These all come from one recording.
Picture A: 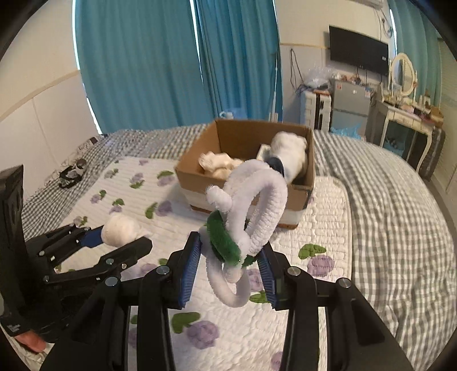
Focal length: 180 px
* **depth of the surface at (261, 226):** 3.8 inches.
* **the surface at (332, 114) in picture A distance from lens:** 53.2 inches.
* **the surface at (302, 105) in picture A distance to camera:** 58.6 inches.
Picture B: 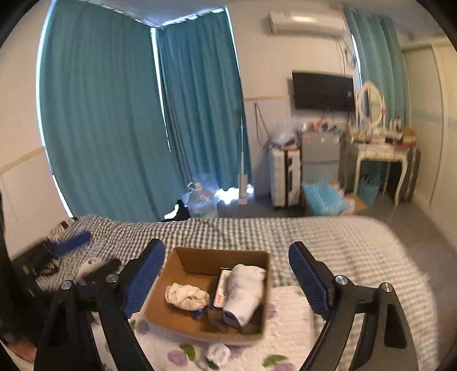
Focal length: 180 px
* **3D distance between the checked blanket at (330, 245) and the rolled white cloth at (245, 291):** 12.1 inches.
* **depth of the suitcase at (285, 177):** 66.3 inches.
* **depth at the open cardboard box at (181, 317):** 12.6 inches.
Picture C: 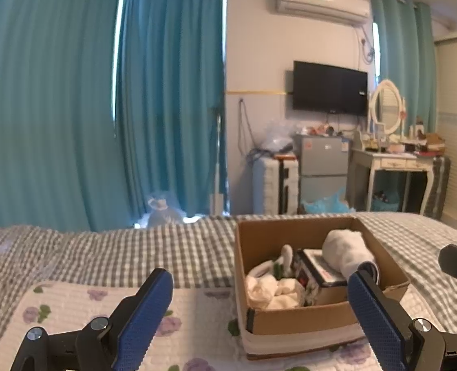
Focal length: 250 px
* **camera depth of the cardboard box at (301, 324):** 8.5 inches.
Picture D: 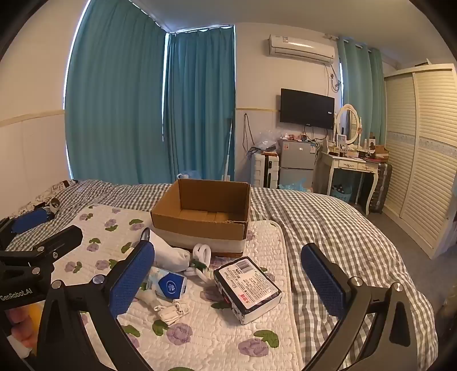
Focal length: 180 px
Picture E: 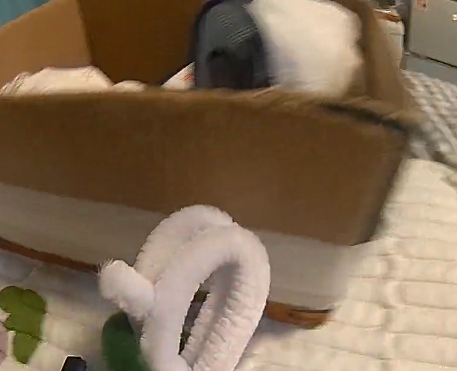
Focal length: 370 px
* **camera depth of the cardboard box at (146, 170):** 4.5 inches.
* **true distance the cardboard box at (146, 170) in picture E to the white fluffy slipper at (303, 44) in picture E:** 3.3 inches.
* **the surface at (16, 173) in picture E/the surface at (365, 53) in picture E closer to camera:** The surface at (16, 173) in picture E.
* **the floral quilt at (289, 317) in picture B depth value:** 11.6 inches.
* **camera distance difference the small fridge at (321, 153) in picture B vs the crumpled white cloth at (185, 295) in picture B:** 47.4 inches.
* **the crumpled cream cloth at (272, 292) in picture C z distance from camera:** 12.8 inches.
